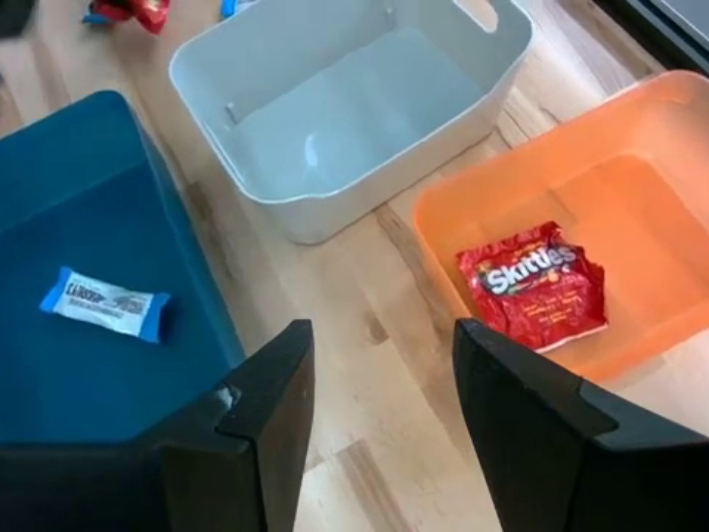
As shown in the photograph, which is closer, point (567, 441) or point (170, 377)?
point (567, 441)

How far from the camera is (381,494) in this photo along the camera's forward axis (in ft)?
0.900

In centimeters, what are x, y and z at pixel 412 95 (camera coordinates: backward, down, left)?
(-35.7, -12.7, -4.3)

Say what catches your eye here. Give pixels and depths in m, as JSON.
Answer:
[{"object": "blue tray", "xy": [56, 176], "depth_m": 0.345}, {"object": "orange tray", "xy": [708, 163], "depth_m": 0.281}]

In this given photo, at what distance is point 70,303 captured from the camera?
1.033 feet

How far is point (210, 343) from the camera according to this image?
0.312m

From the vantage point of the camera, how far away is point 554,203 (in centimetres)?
31.6

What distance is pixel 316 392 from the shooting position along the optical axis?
0.297m

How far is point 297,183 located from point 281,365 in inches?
10.87

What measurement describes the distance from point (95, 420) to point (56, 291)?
0.090m

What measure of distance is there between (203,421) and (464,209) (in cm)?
25.2

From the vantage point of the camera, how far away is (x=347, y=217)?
0.315 meters

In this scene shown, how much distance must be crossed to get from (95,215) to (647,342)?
1.252ft

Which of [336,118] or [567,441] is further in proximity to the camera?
[336,118]

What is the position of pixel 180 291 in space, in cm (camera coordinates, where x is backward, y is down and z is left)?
(-32.7, 1.8, 11.8)

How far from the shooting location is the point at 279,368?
3.07 inches

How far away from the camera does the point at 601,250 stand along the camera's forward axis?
304mm
